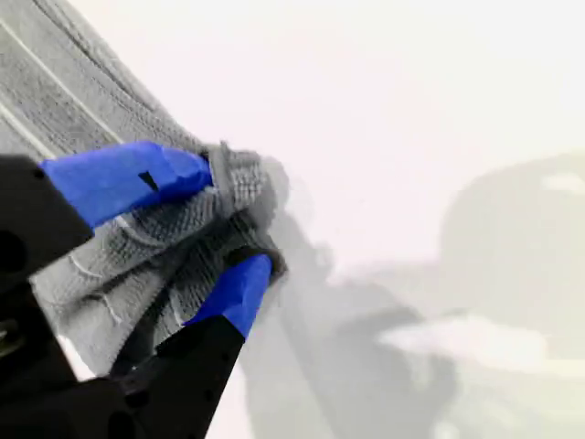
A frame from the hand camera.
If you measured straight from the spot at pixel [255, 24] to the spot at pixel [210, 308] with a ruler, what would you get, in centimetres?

Going straight from the spot at pixel [255, 24] to the spot at pixel [210, 308] covers 9 centimetres.

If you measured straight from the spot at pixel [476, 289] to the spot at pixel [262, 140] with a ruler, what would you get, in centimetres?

Going straight from the spot at pixel [476, 289] to the spot at pixel [262, 140] covers 9 centimetres.

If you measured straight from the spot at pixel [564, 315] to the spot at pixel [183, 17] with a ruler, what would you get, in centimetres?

Going straight from the spot at pixel [564, 315] to the spot at pixel [183, 17] covers 16 centimetres.

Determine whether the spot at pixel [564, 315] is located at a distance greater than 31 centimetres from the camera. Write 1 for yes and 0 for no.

0

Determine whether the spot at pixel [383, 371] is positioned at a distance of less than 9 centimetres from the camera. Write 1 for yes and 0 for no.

0

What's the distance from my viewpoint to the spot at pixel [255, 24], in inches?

The depth of the spot at pixel [255, 24] is 5 inches.

